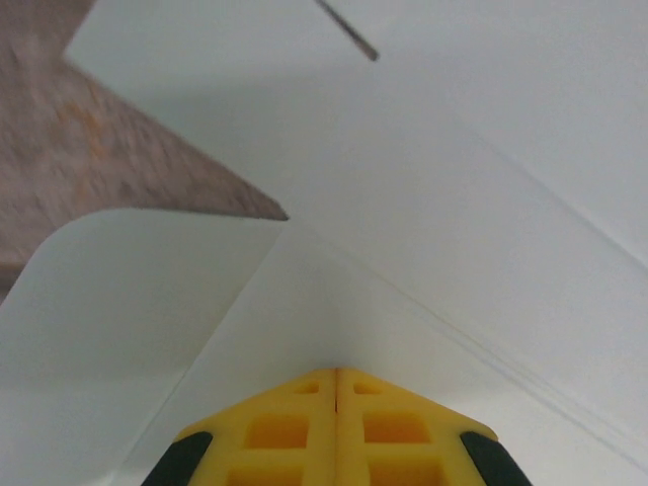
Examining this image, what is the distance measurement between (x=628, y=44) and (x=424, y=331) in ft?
0.266

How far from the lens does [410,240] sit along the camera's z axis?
9.2cm

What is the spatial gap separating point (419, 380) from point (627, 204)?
0.218ft

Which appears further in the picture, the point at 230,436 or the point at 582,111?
the point at 582,111

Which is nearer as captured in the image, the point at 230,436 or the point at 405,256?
the point at 230,436

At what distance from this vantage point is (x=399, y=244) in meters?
0.092

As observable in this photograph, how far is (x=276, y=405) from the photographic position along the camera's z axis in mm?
72

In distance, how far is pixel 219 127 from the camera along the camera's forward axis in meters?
0.084

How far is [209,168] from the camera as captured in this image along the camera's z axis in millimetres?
85

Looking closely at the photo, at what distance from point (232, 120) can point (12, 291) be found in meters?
0.060

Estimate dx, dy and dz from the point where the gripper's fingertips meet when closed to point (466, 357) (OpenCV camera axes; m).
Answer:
(0.033, -0.007, 0.005)

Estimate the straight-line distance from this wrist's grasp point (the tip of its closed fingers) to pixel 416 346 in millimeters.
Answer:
23

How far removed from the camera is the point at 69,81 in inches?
3.16

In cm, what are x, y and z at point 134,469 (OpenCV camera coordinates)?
(-4.6, 5.3, 9.2)

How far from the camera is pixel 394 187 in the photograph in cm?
9.0

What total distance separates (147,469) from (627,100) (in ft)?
0.466

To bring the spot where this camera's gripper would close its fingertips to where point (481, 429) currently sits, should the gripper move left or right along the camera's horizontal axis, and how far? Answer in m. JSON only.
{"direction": "right", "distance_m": 0.023}

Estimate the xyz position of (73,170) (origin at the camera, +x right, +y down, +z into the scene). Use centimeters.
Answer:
(-5.4, -1.5, 8.3)

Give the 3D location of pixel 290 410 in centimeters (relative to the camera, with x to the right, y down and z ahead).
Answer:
(-0.7, 3.0, 7.1)

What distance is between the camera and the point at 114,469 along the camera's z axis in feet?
0.301

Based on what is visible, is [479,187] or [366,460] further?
[479,187]

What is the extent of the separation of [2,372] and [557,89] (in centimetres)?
13.9

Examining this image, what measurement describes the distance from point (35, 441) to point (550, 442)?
126 mm

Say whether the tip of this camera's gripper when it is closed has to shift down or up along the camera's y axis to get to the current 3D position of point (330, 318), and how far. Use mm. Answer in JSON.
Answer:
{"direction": "up", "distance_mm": 18}

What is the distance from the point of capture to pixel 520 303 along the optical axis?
0.319ft
